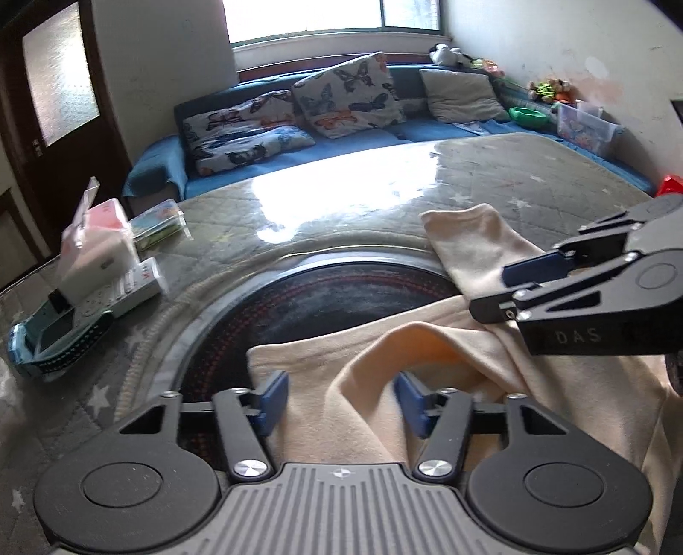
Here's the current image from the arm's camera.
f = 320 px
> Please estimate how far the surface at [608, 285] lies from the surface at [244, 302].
0.23 meters
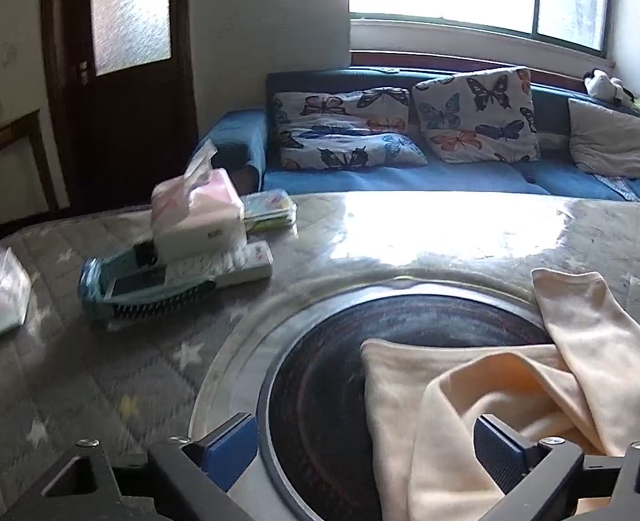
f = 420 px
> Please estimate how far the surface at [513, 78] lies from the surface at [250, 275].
1.92 meters
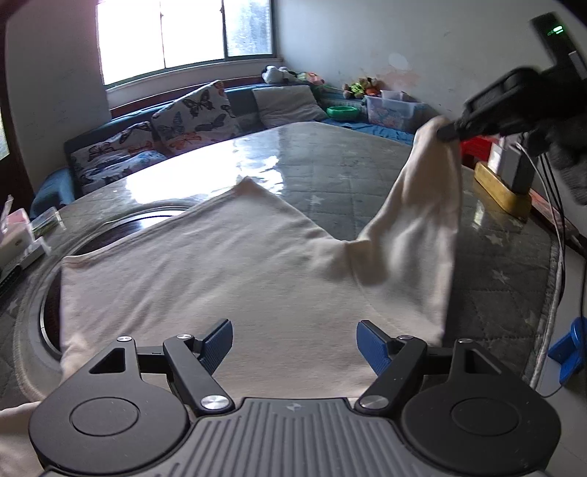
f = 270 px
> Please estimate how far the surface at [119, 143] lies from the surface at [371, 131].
1.78 meters
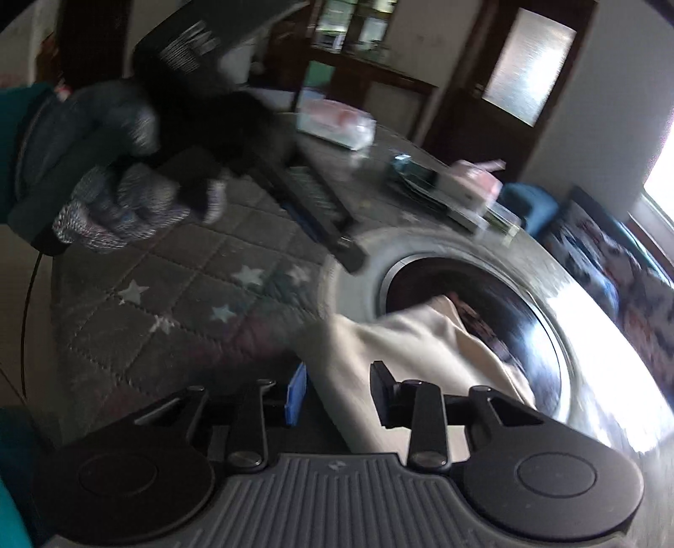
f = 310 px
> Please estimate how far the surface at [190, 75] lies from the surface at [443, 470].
0.15 meters
